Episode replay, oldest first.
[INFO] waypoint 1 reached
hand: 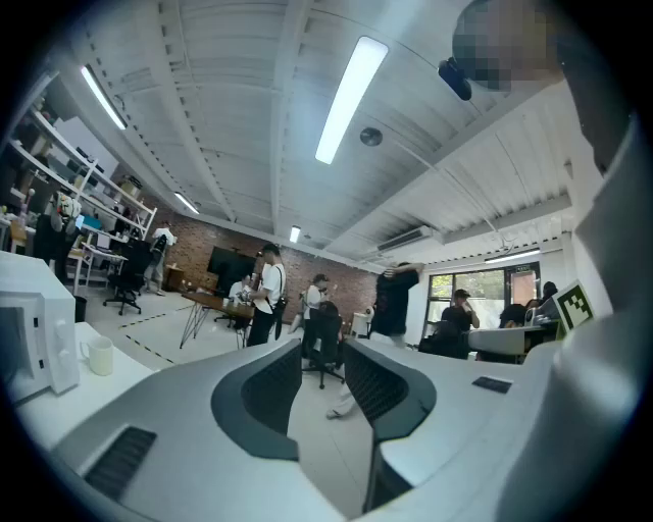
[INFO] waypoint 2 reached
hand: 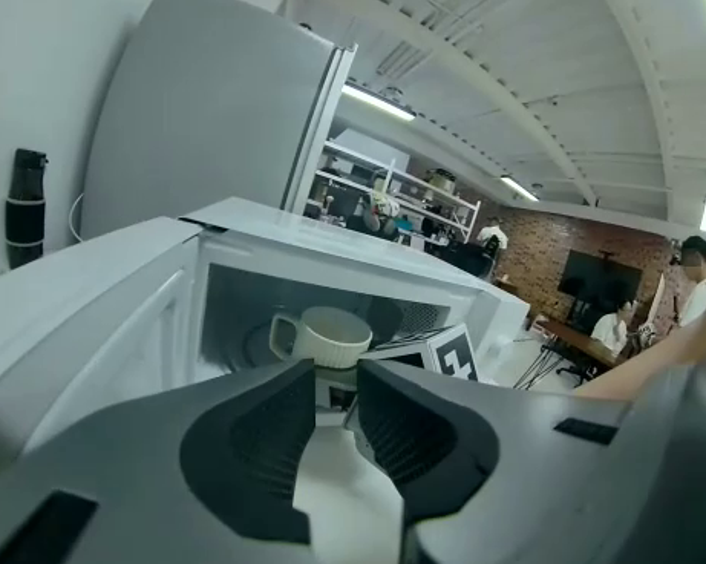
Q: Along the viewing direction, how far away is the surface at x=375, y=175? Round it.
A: Roughly 3.6 meters
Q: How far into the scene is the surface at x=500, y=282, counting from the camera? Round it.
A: Roughly 4.8 meters
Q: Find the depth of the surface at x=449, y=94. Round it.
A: Roughly 2.3 meters
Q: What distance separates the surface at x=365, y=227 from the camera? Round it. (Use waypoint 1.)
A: Roughly 3.5 meters
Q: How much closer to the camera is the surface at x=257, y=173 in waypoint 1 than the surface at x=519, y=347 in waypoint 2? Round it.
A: 0.7 meters
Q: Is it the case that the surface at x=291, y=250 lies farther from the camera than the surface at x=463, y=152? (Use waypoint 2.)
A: No
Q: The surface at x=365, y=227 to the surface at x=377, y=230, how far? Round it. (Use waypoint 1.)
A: Roughly 0.3 meters
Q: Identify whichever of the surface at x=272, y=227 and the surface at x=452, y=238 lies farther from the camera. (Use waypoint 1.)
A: The surface at x=272, y=227
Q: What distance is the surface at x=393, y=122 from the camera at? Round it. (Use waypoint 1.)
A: Roughly 1.2 meters
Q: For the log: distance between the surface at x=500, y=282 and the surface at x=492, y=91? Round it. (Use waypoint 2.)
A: Roughly 4.0 meters
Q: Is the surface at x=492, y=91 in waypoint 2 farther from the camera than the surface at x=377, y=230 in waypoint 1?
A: No
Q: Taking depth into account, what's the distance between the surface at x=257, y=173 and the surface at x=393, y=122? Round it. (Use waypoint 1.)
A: Roughly 2.3 meters
